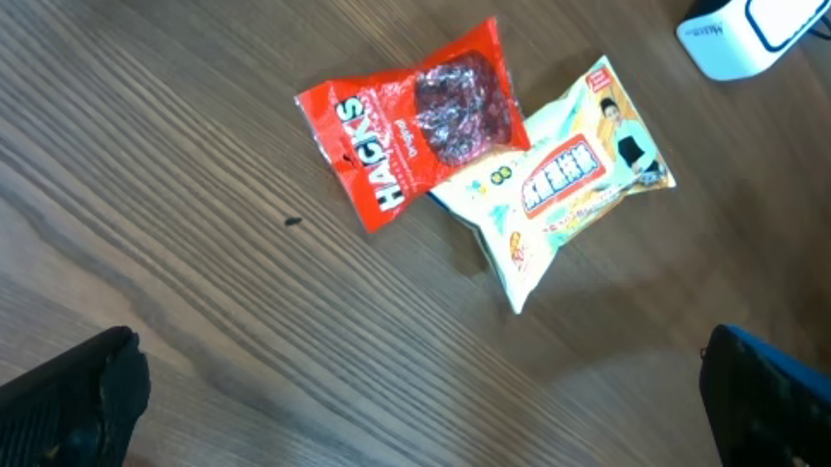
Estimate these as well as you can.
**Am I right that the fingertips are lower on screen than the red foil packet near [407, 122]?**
Yes.

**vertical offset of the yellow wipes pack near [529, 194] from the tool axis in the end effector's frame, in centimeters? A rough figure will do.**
Down: 16 cm.

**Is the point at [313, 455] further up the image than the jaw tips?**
No.

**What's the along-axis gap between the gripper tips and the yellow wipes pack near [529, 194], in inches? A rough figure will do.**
13 in.

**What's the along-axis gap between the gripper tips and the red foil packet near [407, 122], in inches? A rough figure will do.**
12 in.

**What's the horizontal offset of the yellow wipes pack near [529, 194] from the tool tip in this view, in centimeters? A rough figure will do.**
Right: 9 cm.

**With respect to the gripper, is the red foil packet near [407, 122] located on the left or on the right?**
Left.

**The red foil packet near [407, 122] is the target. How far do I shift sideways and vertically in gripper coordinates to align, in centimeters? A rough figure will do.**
Left: 1 cm and down: 8 cm.

